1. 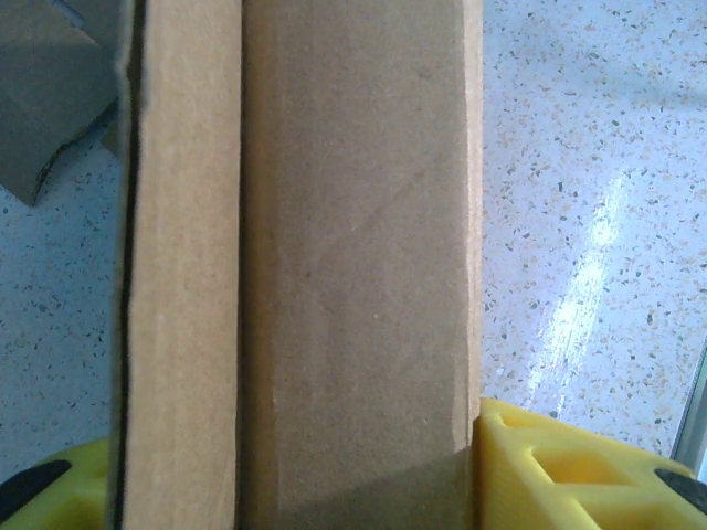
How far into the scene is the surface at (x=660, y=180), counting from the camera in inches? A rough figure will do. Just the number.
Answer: 9
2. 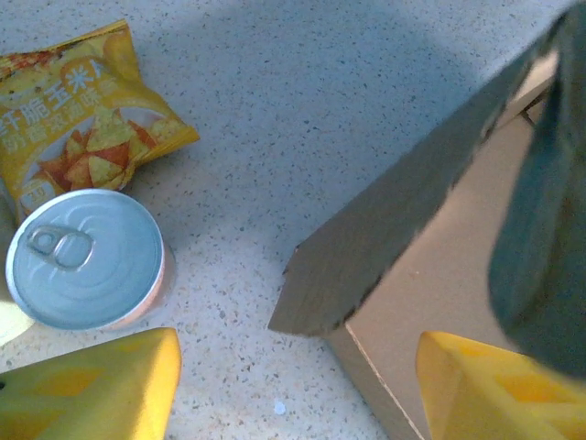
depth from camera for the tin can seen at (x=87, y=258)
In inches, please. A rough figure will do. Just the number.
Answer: 7
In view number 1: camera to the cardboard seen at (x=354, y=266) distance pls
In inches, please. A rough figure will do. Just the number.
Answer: 3
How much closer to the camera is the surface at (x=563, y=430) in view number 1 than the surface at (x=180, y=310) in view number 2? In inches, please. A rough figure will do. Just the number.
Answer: 7
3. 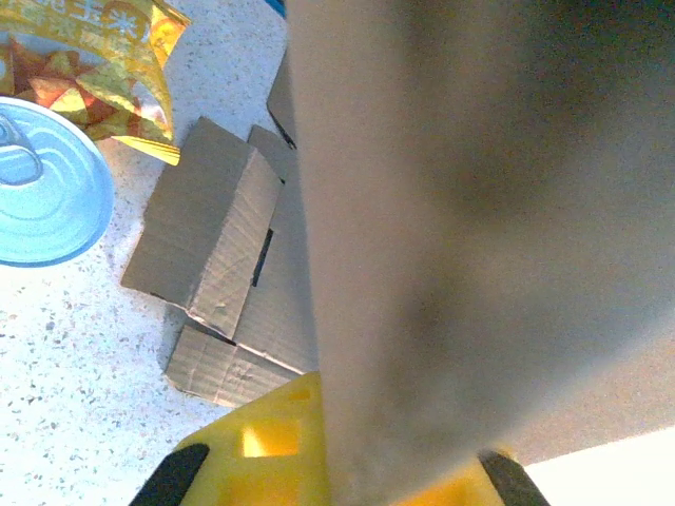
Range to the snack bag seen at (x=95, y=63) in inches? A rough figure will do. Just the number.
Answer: 9
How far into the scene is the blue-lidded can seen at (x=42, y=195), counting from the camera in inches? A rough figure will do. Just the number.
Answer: 7
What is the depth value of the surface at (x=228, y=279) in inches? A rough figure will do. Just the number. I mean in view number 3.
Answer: 13
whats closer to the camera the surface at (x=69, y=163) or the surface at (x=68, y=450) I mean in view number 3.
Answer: surface at (x=69, y=163)
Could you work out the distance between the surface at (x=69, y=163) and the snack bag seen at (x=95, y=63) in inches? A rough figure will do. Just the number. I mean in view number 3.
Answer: 3
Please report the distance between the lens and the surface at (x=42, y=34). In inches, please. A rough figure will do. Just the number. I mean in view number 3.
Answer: 9
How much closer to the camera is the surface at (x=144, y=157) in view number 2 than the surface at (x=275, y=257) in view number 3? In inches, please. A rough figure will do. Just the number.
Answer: 6
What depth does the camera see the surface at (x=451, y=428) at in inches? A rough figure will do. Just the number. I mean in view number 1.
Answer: 3
